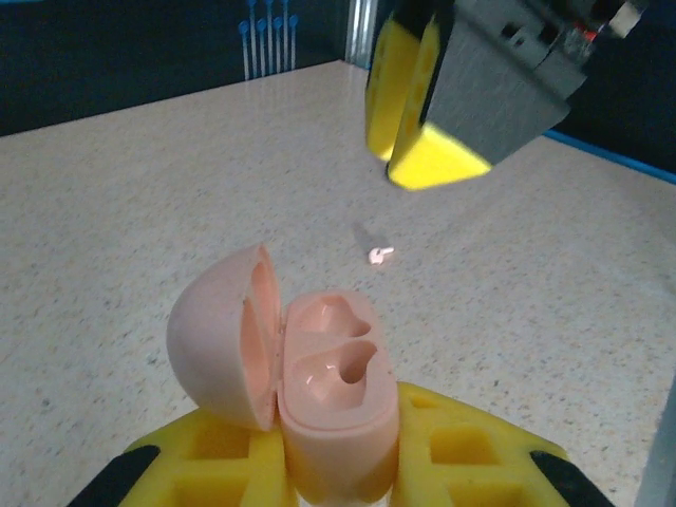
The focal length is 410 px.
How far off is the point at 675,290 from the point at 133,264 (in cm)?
50.4

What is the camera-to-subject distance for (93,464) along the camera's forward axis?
23.3 cm

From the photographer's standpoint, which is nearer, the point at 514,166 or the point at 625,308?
the point at 625,308

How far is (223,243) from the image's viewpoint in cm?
38.9

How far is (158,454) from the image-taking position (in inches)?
2.36

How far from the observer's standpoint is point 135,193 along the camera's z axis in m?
0.438

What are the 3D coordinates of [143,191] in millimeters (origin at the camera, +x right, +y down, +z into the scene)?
(-211, -66, 443)

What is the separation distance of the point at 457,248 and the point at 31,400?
36.5cm

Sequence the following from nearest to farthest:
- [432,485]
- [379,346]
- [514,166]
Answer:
[432,485]
[379,346]
[514,166]

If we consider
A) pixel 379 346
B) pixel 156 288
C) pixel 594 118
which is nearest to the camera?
pixel 379 346

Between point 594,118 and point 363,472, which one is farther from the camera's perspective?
point 594,118

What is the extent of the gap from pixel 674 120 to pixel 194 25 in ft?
2.349

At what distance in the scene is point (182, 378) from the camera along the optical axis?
6.3 cm

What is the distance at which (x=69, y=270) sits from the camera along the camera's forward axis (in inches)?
13.62

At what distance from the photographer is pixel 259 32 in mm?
706

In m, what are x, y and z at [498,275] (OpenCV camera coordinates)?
(0.151, 0.021, 0.387)

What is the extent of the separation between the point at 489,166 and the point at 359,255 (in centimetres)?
24.0

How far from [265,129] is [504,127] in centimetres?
48.2

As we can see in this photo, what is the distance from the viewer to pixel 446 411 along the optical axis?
71mm

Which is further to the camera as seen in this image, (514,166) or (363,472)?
(514,166)

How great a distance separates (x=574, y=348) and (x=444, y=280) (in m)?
0.116

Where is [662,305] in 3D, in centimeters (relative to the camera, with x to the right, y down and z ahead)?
(29.8, 4.9, 37.3)

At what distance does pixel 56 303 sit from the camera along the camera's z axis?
31.8 cm
